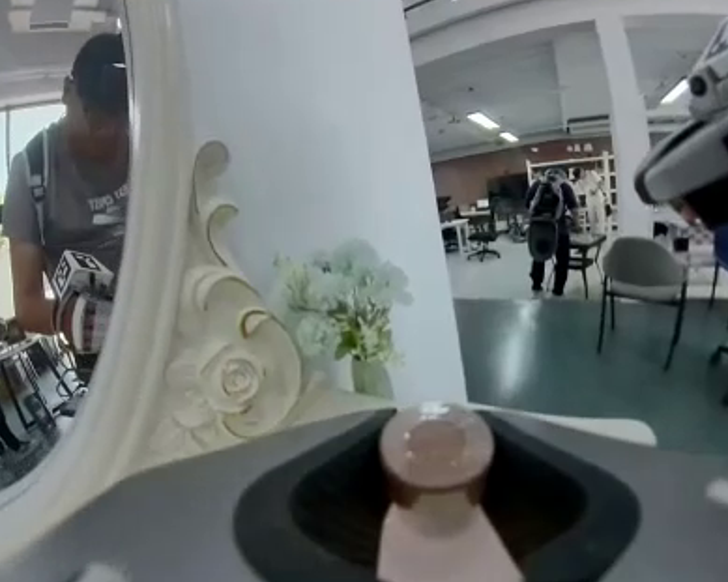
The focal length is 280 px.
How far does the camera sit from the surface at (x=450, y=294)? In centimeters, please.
approximately 83 cm
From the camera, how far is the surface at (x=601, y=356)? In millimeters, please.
approximately 1365 mm
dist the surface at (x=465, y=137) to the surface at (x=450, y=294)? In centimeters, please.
approximately 411 cm
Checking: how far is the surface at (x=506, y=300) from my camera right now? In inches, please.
approximately 102 in
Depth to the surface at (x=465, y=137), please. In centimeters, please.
approximately 388 cm
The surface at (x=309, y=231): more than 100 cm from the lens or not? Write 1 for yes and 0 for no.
0
